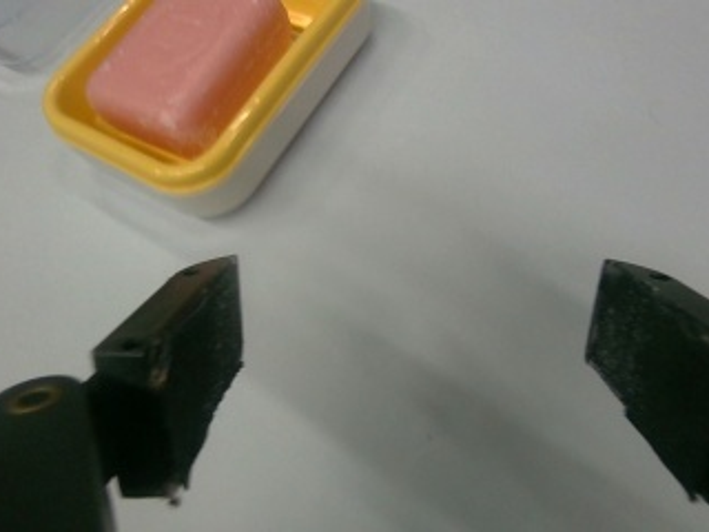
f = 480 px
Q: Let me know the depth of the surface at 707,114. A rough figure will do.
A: 0.19 m.
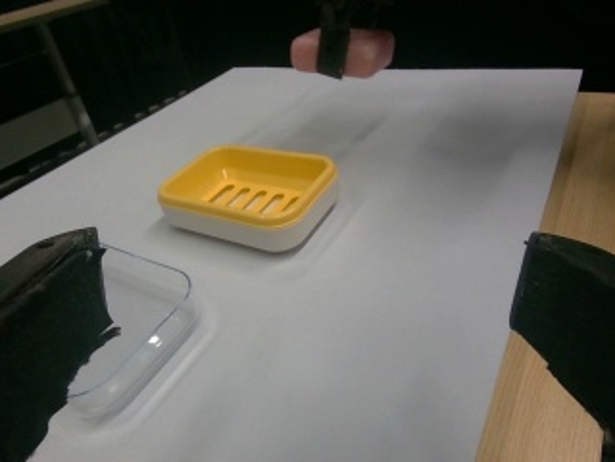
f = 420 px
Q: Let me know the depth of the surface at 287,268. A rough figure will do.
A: 0.29 m.
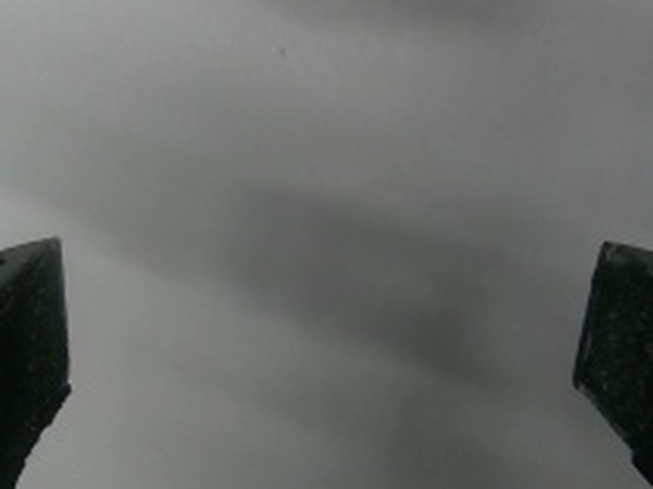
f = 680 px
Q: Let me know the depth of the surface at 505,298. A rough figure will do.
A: 0.14 m.
